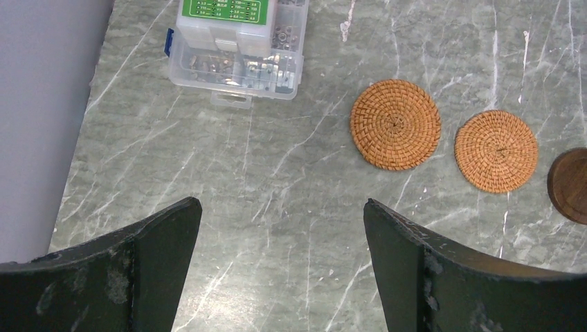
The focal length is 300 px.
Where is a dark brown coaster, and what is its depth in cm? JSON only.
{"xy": [567, 174], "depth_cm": 35.0}
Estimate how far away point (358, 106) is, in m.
0.35
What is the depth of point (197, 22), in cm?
26.5
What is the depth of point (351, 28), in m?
0.36
